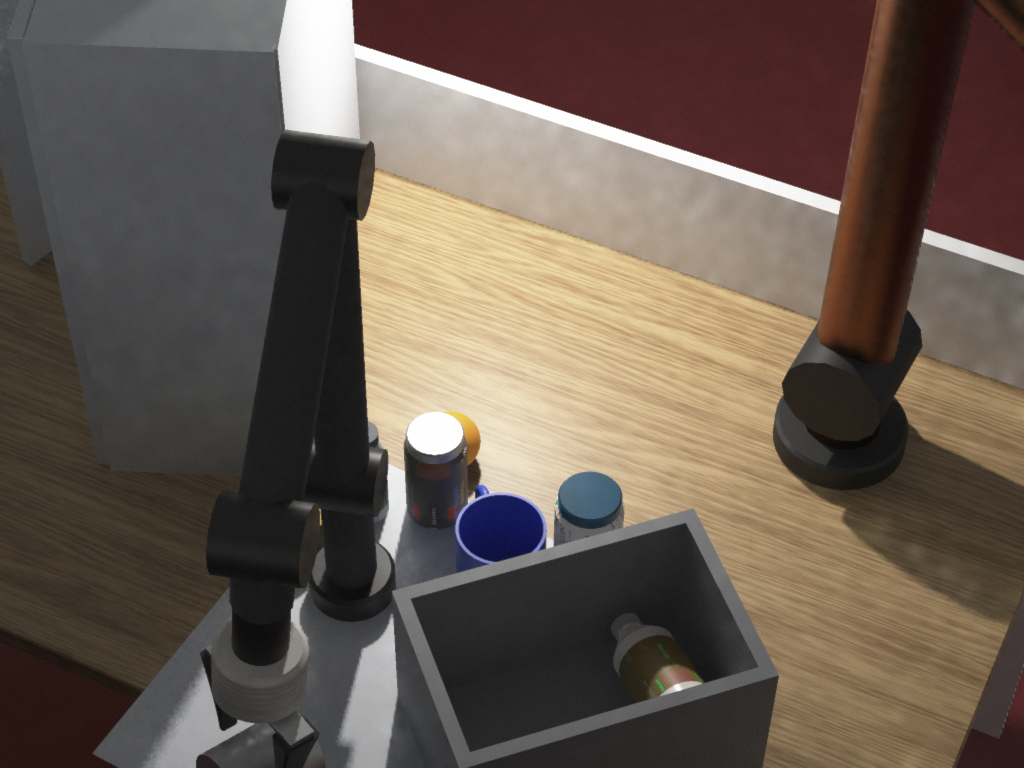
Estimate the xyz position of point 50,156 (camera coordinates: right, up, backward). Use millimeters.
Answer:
(-419, 206, -1963)

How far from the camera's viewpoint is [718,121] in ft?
11.988

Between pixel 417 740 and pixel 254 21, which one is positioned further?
pixel 417 740

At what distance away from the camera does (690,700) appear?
6.278 ft

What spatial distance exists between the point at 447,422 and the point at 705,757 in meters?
0.435

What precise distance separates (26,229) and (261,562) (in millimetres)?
964

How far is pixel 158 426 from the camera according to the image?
88.30 inches

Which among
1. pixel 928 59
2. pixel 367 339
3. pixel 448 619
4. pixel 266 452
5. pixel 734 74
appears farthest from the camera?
pixel 734 74

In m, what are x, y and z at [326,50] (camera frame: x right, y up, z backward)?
(-0.190, 0.341, -2.212)

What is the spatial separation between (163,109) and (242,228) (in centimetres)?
15.5

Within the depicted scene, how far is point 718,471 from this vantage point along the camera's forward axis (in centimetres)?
230.8

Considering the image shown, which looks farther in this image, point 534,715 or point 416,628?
point 534,715

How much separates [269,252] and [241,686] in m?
0.489

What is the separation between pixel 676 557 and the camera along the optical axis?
6.832ft

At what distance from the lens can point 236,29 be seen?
1879 mm

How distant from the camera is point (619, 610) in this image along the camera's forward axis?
2.117m

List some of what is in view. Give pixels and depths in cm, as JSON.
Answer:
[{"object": "jar", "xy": [435, 470], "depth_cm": 217.1}]

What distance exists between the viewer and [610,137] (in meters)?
2.411
